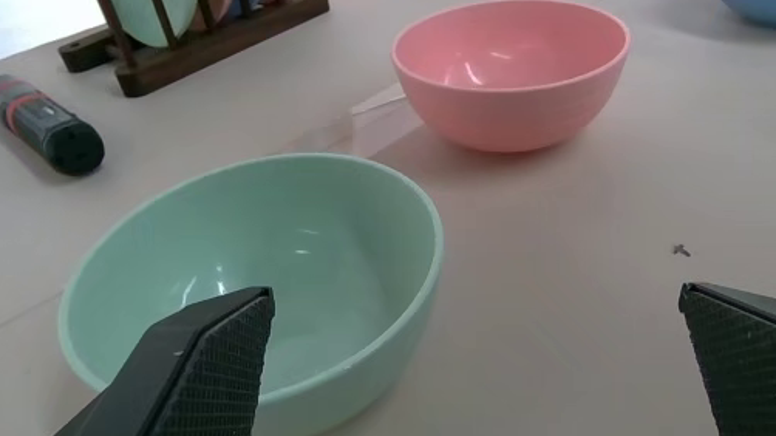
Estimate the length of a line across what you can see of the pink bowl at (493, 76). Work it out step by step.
Actual size ≈ 11.2 cm
Edges: (399, 76), (619, 76)
Size in the image = 619 - 399 = 220 px
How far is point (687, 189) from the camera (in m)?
0.300
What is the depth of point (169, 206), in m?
0.258
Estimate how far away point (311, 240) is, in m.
0.272
